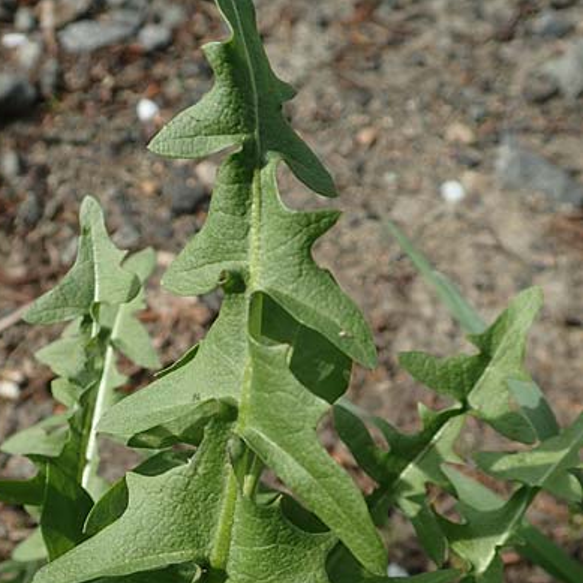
[request] what is distance of point (230, 543) to the camera
Options: 549 mm | 1035 mm | 292 mm | 1948 mm
[reply] 292 mm
[request] Is the green leaf at (254, 423) nearer than 490 mm to the camera or not?
Options: Yes | No
[reply] Yes
[request] Along the viewing direction, how far away is point (120, 165)?
Options: 912 mm | 322 mm | 542 mm | 191 mm
[reply] 542 mm
[request] What's the 3D distance point (264, 246) to the green leaf at (254, 423)?
Options: 29 mm | 47 mm | 125 mm | 77 mm
[reply] 29 mm
[request] Tell me which of point (568, 36) and point (264, 246) sits nearer to the lens.
Options: point (264, 246) | point (568, 36)
[reply] point (264, 246)
[request] How far does point (230, 543) sit from point (568, 36)?
Options: 691 mm | 348 mm
[reply] 348 mm
